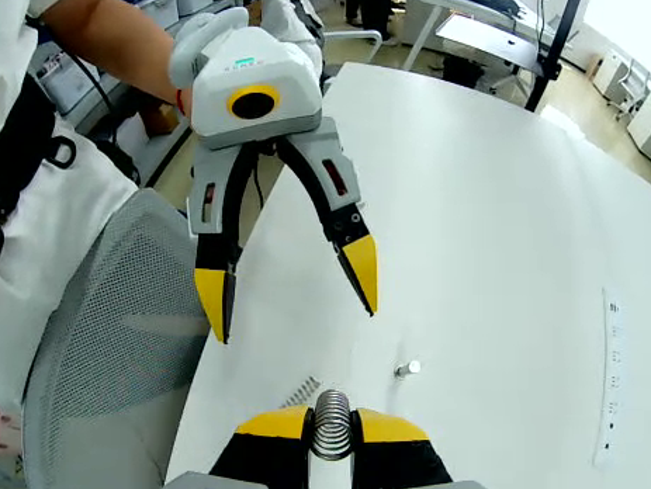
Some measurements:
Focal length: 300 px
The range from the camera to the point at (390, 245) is 379 millimeters.
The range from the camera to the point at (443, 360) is 305 millimeters.
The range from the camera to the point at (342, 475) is 245 millimeters.
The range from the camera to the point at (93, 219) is 221 millimeters.
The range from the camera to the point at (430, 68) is 2019 millimeters.
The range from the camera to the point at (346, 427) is 93 millimeters.
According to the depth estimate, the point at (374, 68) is 614 millimeters from the camera.
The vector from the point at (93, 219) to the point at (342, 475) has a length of 360 millimeters.
